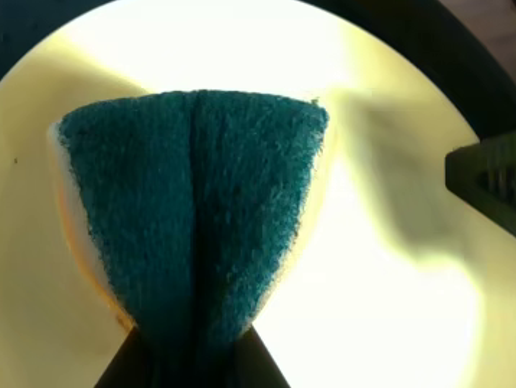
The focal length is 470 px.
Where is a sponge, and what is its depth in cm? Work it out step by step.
Position in the image: (182, 168)
Opposite edges: (183, 92), (219, 358)
Size in pixels = √((219 − 183)² + (358 − 92)²) = 268 px
Actual size ≈ 4.4 cm
Depth = focal length × actual size / size in pixels = 470 × 4.4 / 268 = 7.7 cm
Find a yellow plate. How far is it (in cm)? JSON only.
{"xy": [397, 323], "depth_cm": 16.7}
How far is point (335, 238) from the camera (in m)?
0.177
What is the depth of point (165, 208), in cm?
7.7
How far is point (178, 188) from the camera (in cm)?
7.7
